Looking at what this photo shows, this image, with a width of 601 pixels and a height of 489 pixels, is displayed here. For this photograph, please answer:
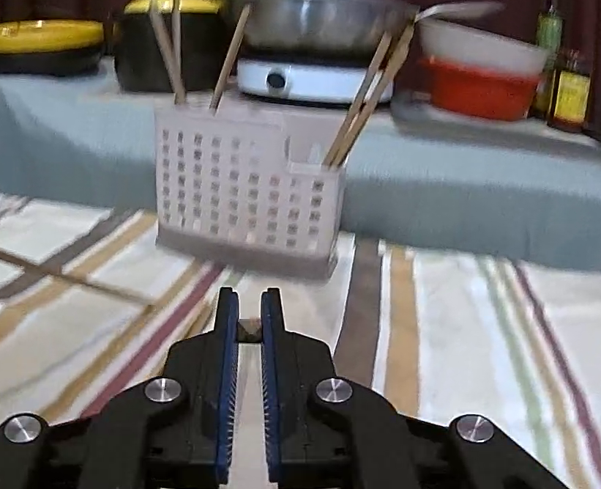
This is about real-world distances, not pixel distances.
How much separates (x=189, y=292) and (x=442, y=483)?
340 millimetres

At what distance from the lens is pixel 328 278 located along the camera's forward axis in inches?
17.00

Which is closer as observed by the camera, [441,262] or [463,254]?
[441,262]

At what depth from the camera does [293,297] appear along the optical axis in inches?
15.62

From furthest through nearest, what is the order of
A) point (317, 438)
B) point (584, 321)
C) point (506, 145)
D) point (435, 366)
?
point (506, 145) → point (584, 321) → point (435, 366) → point (317, 438)

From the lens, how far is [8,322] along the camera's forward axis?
299mm

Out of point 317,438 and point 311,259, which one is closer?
point 317,438

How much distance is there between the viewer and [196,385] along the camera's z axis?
87 mm

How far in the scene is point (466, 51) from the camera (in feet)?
1.87

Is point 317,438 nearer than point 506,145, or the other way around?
point 317,438

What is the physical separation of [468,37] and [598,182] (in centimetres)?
27.5

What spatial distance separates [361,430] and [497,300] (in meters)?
0.39

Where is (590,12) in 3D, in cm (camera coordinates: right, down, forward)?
(62.5, -44.9, 70.6)

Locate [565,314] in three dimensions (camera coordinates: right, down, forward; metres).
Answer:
(0.261, 0.075, 0.386)

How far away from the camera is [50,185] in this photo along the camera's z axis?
0.64 metres

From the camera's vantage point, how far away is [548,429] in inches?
9.94

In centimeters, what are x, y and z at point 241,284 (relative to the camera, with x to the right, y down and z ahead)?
(-5.4, 3.6, 41.0)

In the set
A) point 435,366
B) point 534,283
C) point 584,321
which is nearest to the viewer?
point 435,366

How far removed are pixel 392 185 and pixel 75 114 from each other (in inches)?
19.19

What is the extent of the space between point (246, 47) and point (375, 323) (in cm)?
47.4

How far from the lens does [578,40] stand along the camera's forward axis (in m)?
0.75

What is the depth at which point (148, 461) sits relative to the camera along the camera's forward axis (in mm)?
66

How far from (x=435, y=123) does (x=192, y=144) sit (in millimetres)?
355
